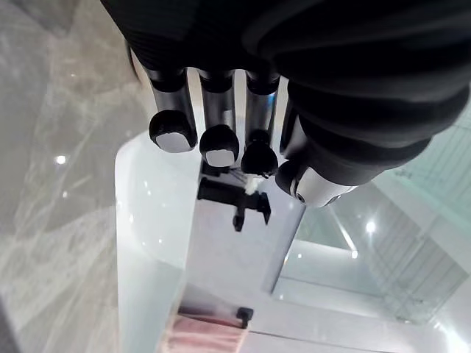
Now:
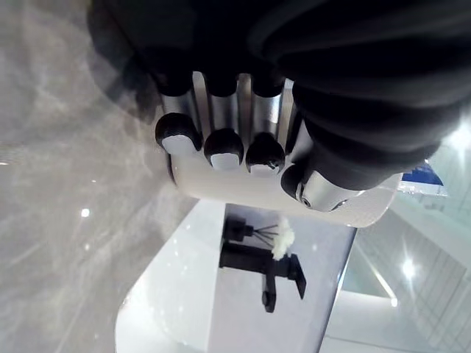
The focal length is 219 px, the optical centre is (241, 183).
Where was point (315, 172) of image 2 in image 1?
on the gripper
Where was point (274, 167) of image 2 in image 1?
moved
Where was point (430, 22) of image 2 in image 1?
on the gripper
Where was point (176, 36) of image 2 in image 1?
on the gripper
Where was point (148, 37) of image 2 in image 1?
on the gripper
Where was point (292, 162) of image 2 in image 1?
on the gripper
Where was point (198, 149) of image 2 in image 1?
on the gripper
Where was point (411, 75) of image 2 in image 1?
on the gripper
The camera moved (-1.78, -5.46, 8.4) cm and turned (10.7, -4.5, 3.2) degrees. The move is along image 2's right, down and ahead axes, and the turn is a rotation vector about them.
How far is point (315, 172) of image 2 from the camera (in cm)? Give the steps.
Same point in image 1: it moves with the camera, so can't triangulate
Estimated depth ~ 8.1 cm
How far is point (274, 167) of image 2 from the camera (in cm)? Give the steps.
Same point in image 1: it moved, so can't triangulate
Estimated depth ~ 10.1 cm
